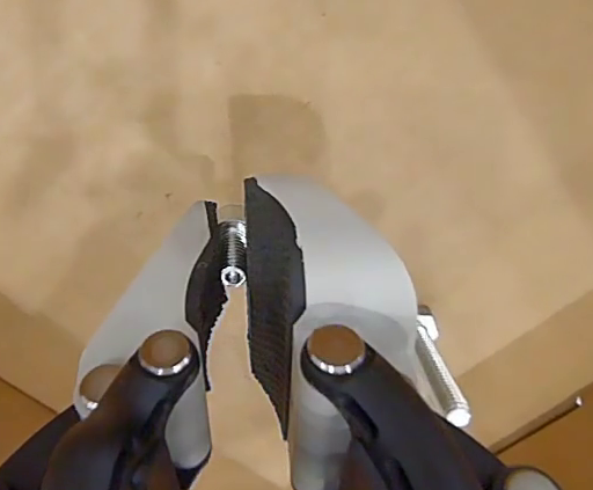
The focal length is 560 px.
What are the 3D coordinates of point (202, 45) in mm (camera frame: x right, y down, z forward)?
(-24, -46, 128)

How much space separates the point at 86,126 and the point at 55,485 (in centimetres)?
9.1

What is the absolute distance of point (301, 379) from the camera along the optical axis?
0.087 m

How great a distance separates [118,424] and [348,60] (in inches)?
3.80

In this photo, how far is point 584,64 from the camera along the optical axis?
139mm

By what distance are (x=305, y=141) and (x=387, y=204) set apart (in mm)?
30

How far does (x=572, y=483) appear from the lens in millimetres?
189

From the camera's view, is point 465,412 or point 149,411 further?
point 465,412

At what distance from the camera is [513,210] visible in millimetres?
161

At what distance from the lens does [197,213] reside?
0.122 m

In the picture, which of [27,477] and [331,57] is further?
[331,57]

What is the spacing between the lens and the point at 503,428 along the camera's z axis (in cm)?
20.9

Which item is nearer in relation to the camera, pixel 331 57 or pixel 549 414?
pixel 331 57

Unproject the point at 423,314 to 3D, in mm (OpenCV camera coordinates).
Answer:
(36, 22, 172)

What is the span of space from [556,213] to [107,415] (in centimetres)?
13.6

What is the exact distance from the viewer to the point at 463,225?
0.530 ft

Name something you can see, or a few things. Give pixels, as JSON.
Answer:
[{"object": "small bolt", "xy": [229, 256]}]

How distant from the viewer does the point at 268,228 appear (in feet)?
0.376
